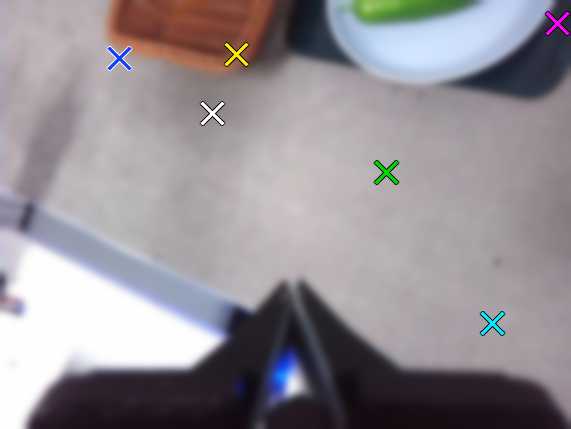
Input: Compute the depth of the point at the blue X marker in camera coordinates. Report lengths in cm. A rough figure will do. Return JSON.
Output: {"estimate_cm": 52}
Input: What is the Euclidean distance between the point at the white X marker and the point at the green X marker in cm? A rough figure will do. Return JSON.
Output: {"estimate_cm": 21}
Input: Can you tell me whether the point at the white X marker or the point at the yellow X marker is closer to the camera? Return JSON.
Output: {"estimate": "point at the yellow X marker"}
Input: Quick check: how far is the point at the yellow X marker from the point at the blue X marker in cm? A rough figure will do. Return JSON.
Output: {"estimate_cm": 23}
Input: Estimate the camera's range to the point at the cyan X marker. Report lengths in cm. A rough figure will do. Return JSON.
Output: {"estimate_cm": 33}
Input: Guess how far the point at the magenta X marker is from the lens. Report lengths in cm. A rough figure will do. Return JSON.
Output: {"estimate_cm": 34}
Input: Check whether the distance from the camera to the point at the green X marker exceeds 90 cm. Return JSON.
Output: {"estimate": false}
